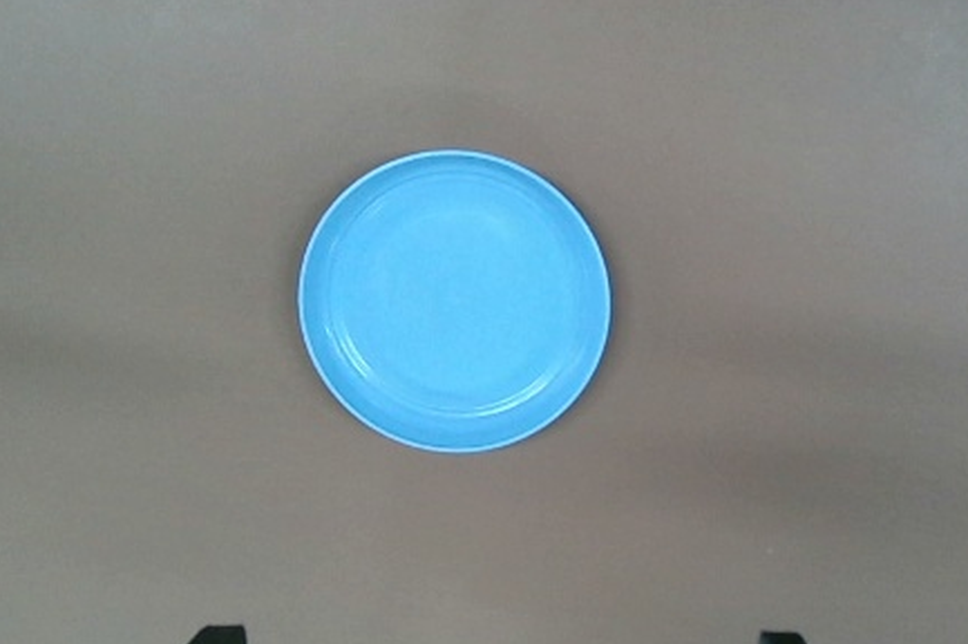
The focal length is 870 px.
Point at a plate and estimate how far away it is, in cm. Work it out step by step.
Location: (457, 309)
Edges: (300, 300), (609, 300)
Span in the image = 609 - 300 = 309 px
Actual span ≈ 19.8 cm
Distance from the camera = focal length * actual span / span in the image = 870 * 19.8 / 309 = 55.7 cm
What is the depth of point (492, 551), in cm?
62.2
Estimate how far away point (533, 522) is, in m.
0.62
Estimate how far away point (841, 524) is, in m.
0.62
